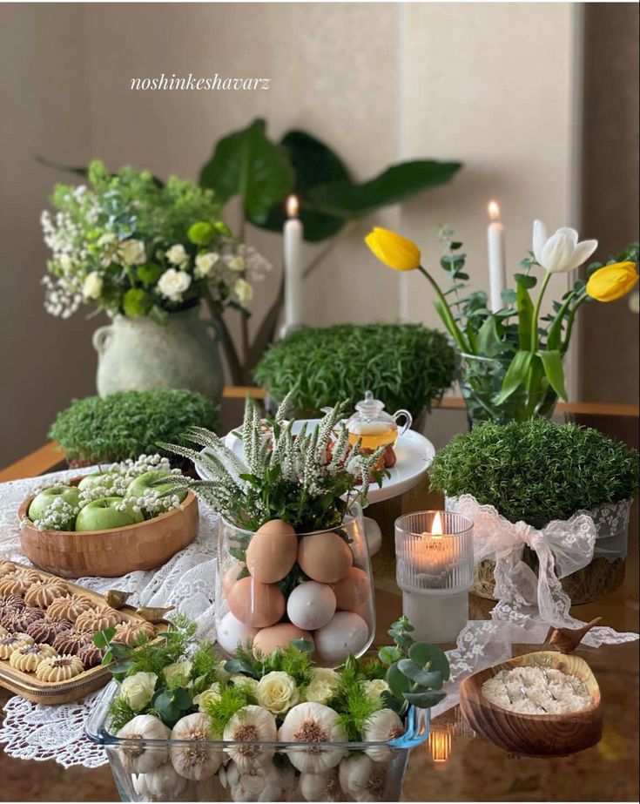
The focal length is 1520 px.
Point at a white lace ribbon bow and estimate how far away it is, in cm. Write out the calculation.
Position in the image: (548, 550)
Endpoints: (455, 506), (570, 600)
Apparent size = √((570 - 455)² + (600 - 506)²) = 149 px
Real size ≈ 14.2 cm
Distance = focal length · real size / apparent size = 1520 · 14.2 / 149 = 144.9 cm
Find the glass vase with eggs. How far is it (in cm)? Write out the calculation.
Position in the image: (290, 536)
Endpoints: (282, 402), (316, 661)
Apparent size = √((316 - 282)² + (661 - 402)²) = 261 px
Real size ≈ 22.9 cm
Distance = focal length · real size / apparent size = 1520 · 22.9 / 261 = 133.4 cm
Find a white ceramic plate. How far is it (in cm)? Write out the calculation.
Position in the image: (400, 473)
Endpoints: (202, 450), (428, 466)
Apparent size = √((428 - 202)² + (466 - 450)²) = 227 px
Real size ≈ 25.4 cm
Distance = focal length · real size / apparent size = 1520 · 25.4 / 227 = 170.1 cm
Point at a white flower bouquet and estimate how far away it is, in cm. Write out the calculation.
Position in the image: (144, 248)
Endpoints: (44, 233), (269, 267)
Apparent size = √((269 - 44)² + (267 - 233)²) = 228 px
Real size ≈ 31.6 cm
Distance = focal length · real size / apparent size = 1520 · 31.6 / 228 = 210.7 cm
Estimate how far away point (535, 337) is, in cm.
178.2
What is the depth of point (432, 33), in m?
2.689
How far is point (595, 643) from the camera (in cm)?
140.3
